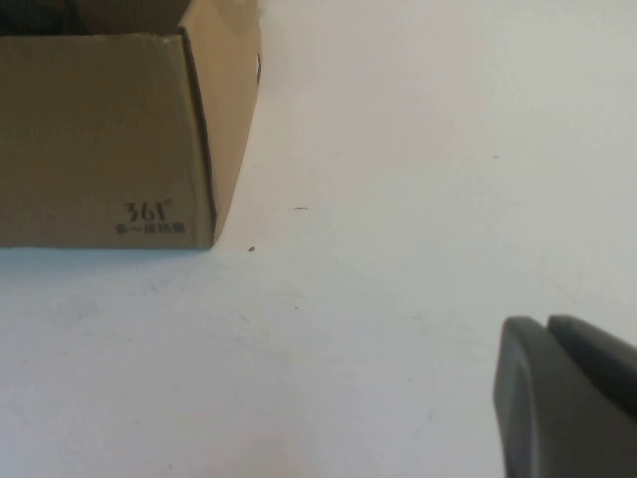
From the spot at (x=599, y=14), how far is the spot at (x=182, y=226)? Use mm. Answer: 506
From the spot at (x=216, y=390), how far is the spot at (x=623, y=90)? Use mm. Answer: 408
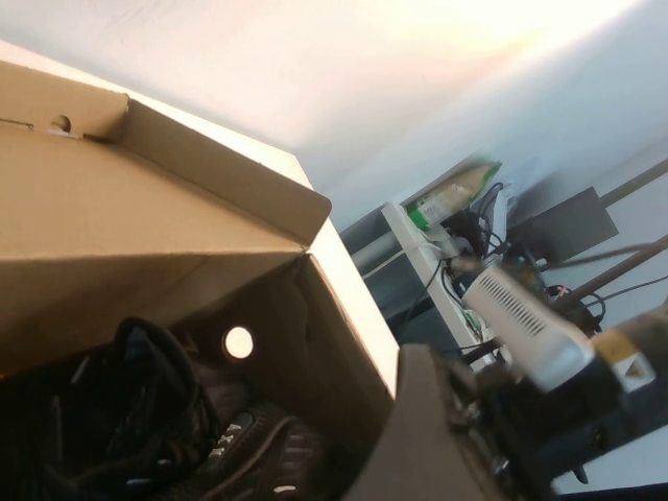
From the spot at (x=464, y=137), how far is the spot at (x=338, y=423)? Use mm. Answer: 964
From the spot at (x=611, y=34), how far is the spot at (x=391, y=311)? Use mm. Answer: 1206
